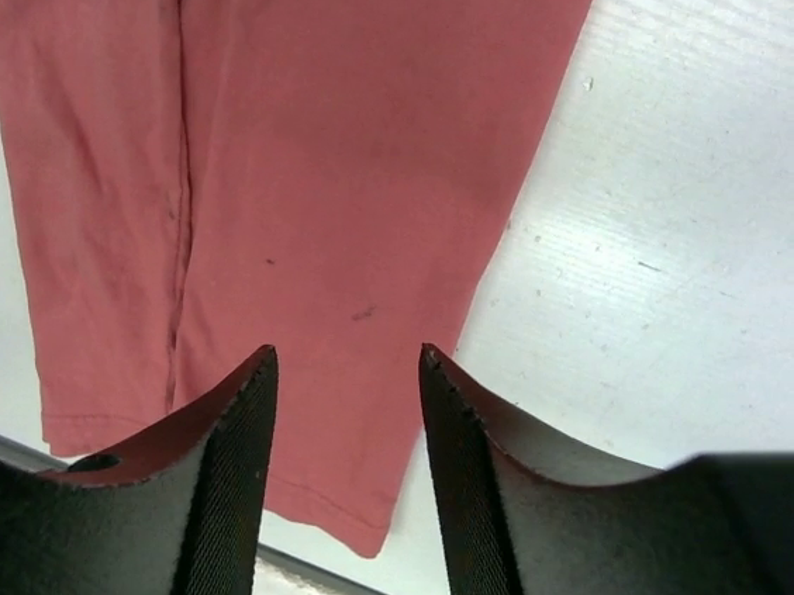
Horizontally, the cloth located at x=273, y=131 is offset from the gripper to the left.
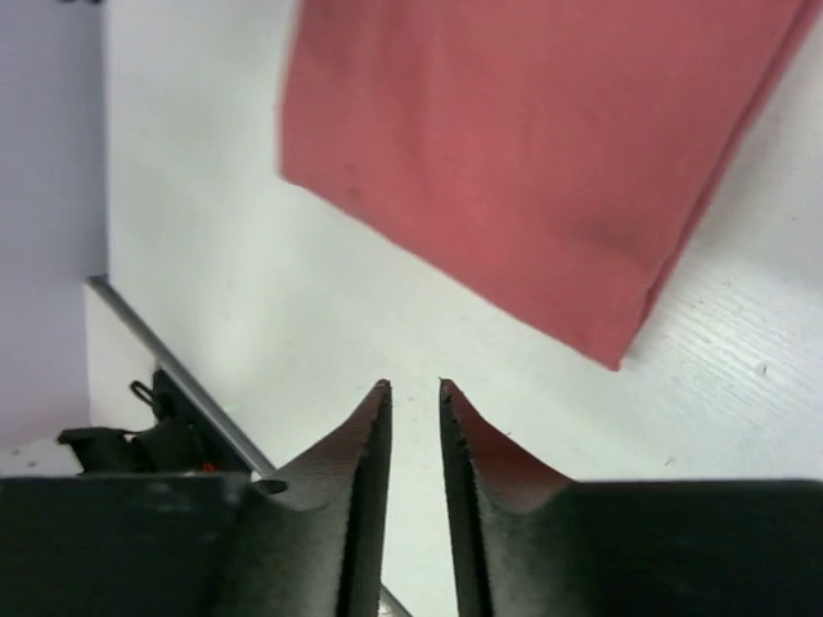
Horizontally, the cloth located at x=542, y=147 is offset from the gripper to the right.
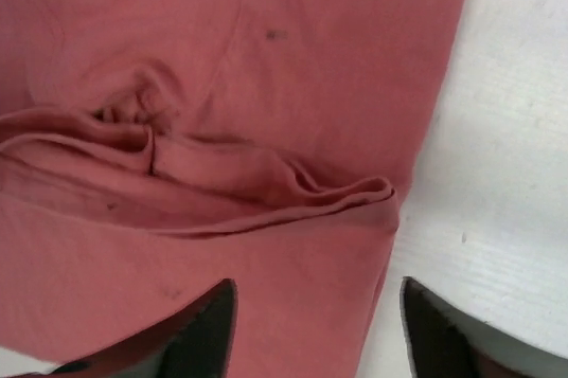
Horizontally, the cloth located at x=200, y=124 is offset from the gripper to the left.
